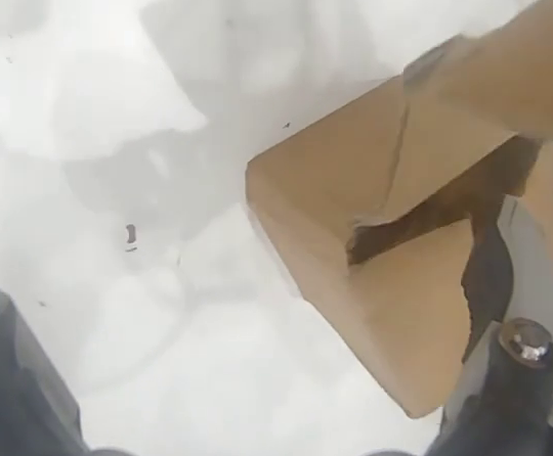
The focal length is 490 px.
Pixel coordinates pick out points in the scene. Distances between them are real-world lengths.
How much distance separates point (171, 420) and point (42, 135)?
0.145 m

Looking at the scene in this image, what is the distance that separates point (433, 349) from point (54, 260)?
140 mm

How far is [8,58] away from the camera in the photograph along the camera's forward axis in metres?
0.155

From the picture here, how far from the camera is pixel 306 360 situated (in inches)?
10.12

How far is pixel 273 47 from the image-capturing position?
0.618 feet

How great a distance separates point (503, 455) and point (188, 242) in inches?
6.04

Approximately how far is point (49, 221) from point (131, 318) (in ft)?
0.181

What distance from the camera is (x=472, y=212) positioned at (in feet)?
0.457

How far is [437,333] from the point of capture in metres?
0.156

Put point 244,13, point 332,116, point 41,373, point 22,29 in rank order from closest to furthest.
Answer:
point 41,373 < point 22,29 < point 244,13 < point 332,116

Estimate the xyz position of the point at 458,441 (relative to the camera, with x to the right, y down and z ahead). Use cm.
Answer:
(2.6, 3.0, 7.3)

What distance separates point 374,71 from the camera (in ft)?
0.686

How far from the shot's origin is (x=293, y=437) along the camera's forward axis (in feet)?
0.900

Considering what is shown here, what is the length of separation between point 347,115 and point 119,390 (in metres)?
0.155

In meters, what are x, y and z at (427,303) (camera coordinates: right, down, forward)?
(0.045, 0.022, 0.150)

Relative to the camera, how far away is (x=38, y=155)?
0.170m

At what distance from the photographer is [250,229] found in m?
0.215

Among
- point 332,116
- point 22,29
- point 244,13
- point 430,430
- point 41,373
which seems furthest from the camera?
point 430,430

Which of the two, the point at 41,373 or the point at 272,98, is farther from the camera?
the point at 272,98

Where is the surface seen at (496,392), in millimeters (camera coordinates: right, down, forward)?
(34, 25, 78)

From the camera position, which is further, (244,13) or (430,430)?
(430,430)

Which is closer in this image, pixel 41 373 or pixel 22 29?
pixel 41 373

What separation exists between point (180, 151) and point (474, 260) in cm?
11.7
